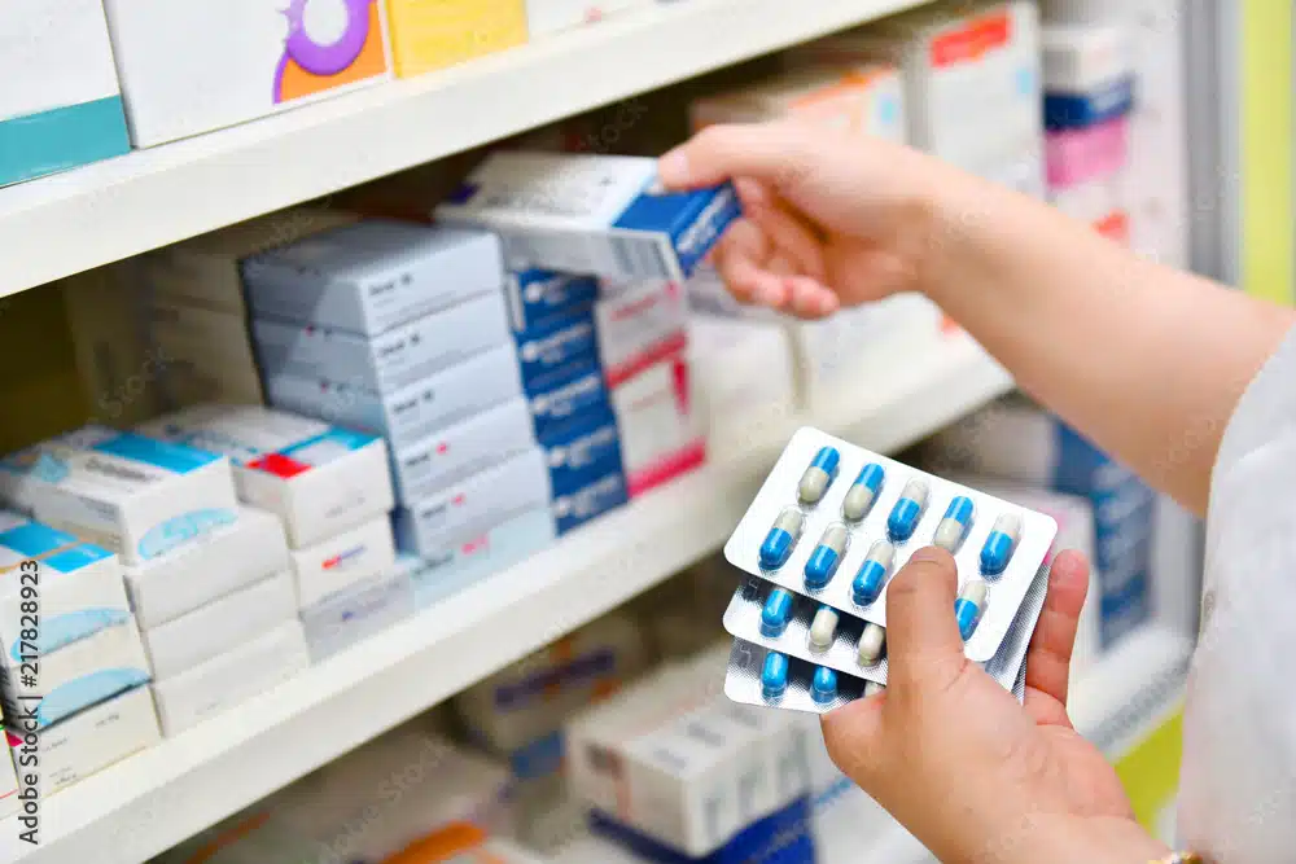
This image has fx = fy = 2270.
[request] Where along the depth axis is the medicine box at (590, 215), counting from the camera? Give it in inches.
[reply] About 35.3 inches
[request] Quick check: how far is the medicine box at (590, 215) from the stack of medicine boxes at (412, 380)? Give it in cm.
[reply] About 9.6 centimetres
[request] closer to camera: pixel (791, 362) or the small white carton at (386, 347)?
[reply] The small white carton at (386, 347)
